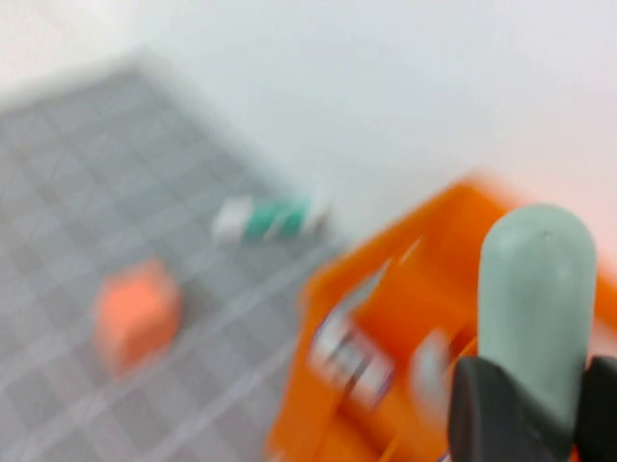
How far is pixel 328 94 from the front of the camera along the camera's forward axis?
414mm

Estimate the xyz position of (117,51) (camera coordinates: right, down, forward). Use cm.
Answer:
(-18.1, -18.5, 56.3)

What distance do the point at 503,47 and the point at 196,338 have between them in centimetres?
24.8

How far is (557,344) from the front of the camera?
110mm

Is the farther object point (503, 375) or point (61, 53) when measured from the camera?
point (61, 53)

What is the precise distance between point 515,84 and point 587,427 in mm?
248

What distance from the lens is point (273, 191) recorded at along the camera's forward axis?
47.4 cm

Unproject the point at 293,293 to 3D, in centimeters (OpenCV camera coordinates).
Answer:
(-0.9, 3.4, 40.9)

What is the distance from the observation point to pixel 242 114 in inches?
19.36

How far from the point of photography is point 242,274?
410mm

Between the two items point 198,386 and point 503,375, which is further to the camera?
point 198,386

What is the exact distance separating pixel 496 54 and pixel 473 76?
0.019 m

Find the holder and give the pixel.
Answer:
(386, 288)

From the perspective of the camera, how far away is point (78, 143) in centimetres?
46.4

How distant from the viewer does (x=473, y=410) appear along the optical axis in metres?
0.093

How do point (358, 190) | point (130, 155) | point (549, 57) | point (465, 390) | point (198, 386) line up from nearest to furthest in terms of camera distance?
1. point (465, 390)
2. point (549, 57)
3. point (198, 386)
4. point (358, 190)
5. point (130, 155)

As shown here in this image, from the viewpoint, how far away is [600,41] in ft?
0.907

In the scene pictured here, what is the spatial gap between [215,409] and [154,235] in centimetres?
13.9
